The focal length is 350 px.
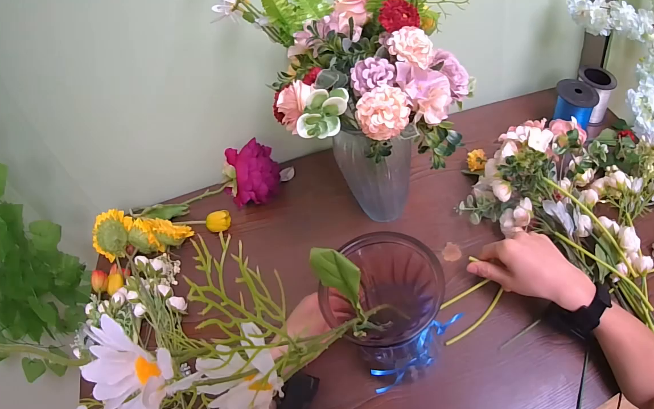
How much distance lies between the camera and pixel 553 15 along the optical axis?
1.759 feet

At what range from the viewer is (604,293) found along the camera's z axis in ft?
0.975

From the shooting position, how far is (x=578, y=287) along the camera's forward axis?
12.41 inches

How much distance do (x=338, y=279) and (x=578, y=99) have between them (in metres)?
0.555

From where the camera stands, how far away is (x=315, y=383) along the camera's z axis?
39.8cm

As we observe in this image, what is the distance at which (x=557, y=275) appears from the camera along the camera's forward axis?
0.335 meters

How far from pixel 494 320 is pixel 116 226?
653 mm

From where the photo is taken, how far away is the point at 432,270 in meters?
0.268

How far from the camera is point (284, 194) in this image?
2.138 feet

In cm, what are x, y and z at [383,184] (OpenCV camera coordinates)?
(7.4, -2.6, 46.1)

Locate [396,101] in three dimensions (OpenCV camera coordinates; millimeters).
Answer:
(55, -81, 264)

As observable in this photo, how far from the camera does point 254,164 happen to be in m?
0.614

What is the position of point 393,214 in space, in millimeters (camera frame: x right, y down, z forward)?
(100, 15, 521)

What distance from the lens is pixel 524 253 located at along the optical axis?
1.191 feet
